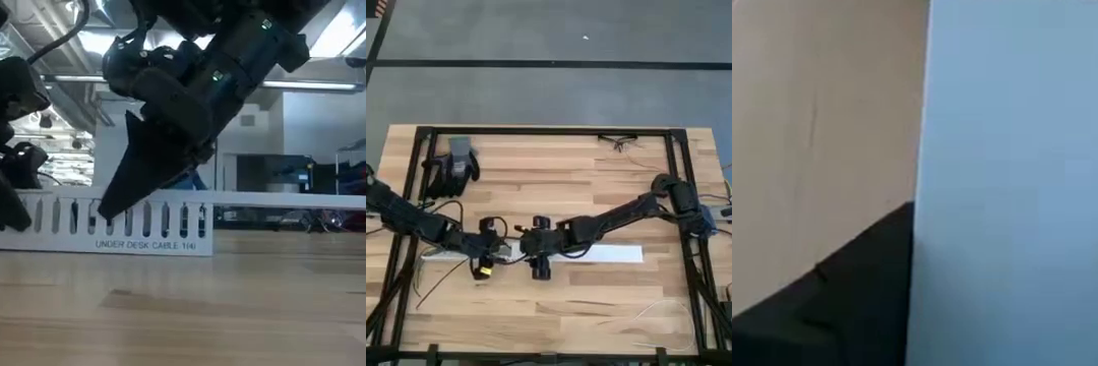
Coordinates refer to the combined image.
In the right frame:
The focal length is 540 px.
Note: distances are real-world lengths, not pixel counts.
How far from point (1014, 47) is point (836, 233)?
73 mm

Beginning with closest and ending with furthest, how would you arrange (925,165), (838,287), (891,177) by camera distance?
(838,287)
(925,165)
(891,177)

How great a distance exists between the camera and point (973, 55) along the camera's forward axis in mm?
96

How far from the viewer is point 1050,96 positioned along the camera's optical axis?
0.092 m

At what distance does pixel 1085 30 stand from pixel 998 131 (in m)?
0.026

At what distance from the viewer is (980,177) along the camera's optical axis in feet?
0.294

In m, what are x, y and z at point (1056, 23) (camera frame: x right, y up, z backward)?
(0.026, 0.030, -0.095)

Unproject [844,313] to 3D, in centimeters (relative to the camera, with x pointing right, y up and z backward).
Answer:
(-0.8, -1.6, -6.9)

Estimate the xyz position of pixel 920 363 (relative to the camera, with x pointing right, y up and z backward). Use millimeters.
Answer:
(1, -27, -84)

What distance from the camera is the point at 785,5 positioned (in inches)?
6.47

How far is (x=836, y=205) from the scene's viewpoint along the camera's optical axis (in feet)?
0.483

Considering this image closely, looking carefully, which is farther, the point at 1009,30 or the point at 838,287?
the point at 1009,30

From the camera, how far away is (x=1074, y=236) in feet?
0.281

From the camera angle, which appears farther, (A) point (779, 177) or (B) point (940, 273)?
(A) point (779, 177)

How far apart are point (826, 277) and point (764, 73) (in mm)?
100

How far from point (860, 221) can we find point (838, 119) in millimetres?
30

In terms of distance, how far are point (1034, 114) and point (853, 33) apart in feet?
0.276

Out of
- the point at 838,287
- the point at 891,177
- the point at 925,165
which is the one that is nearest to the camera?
the point at 838,287

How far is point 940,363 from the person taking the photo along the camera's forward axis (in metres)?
0.084

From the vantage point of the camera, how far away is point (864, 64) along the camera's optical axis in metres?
0.156

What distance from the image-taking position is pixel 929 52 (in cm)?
9.7

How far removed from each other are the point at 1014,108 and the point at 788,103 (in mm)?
83

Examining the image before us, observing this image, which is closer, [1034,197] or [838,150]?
[1034,197]
